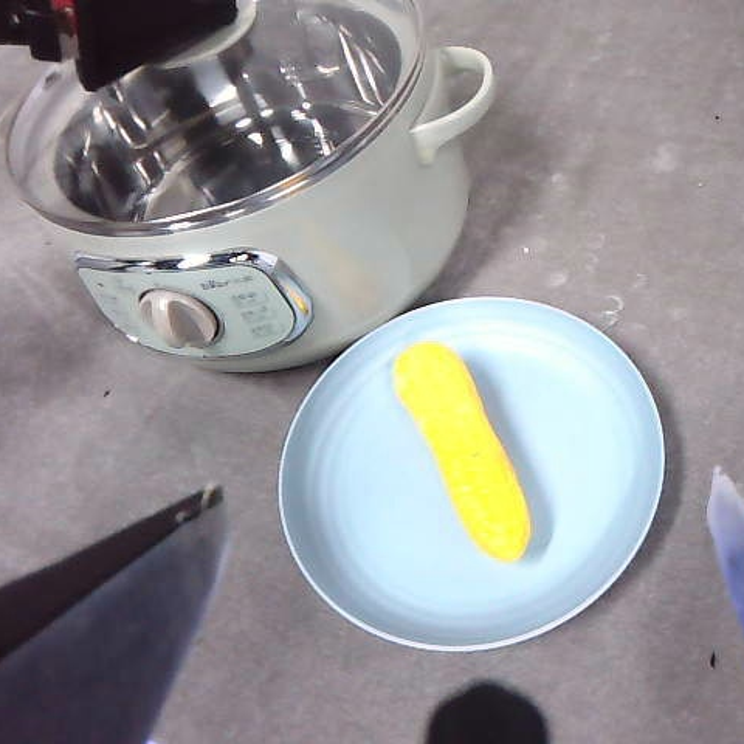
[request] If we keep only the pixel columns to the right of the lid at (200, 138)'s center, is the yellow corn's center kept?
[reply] yes
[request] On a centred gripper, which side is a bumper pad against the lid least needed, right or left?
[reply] right
